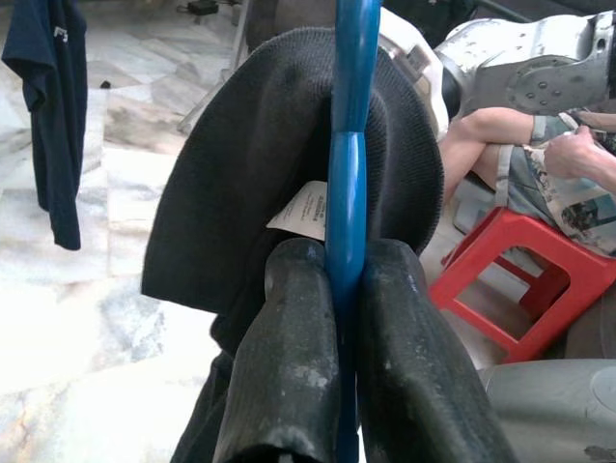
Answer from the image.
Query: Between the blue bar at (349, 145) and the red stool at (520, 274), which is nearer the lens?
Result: The blue bar
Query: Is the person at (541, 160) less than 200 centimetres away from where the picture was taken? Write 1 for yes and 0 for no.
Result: 1
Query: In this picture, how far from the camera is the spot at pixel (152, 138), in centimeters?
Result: 137.9 centimetres
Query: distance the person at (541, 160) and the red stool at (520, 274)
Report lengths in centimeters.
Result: 59.1 centimetres
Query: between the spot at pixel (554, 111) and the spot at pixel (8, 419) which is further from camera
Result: The spot at pixel (8, 419)
